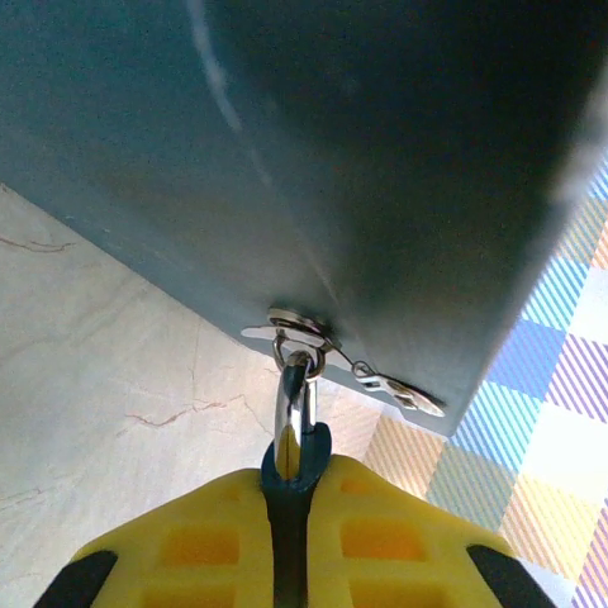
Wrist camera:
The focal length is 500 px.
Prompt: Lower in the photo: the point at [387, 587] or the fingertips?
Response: The point at [387, 587]

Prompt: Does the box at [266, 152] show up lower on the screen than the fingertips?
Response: No

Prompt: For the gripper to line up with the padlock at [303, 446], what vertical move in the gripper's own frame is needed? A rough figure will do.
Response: Up: 1 cm

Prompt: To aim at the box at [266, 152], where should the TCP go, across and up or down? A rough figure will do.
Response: Left: 0 cm, up: 6 cm

